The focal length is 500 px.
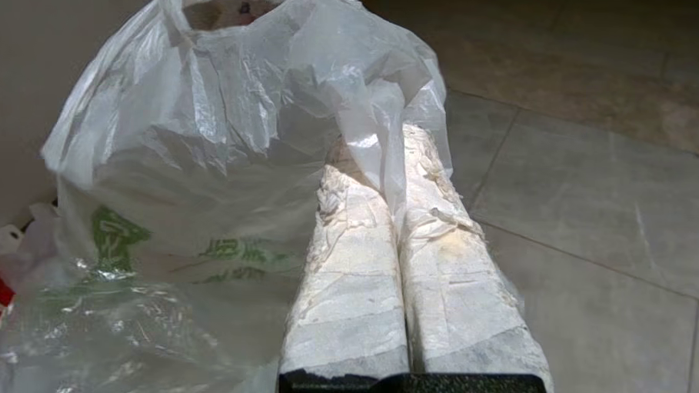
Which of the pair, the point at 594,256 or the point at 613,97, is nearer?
the point at 594,256

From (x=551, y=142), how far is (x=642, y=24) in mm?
606

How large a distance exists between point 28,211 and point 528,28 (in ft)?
4.47

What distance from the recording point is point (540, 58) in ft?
4.36

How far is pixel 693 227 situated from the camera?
943 millimetres

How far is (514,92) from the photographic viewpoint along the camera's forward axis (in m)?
1.24

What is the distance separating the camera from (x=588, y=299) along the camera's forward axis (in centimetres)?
86.4

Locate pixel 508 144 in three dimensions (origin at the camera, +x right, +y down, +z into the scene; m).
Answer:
(0.358, -0.117, 1.121)

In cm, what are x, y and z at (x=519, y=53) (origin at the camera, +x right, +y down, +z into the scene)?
(46.5, -39.4, 134.9)

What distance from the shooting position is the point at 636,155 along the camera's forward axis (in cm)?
107.1

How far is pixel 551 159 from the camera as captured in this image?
108.3 centimetres

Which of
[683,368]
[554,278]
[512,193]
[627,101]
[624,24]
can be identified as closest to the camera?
[683,368]

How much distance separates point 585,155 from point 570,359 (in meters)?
0.47

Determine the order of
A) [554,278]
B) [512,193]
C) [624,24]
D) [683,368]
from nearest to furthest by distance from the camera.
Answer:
[683,368]
[554,278]
[512,193]
[624,24]

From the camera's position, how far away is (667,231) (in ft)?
3.09

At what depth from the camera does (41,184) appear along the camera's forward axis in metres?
1.01

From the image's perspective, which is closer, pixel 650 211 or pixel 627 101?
pixel 650 211

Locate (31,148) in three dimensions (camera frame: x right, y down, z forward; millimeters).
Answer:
(-632, -96, 964)

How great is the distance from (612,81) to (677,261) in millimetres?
535

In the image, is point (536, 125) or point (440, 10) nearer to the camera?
point (536, 125)

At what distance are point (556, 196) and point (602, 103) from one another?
344 millimetres

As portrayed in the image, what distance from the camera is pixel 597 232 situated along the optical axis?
0.95 meters

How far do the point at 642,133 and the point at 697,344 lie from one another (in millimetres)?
500
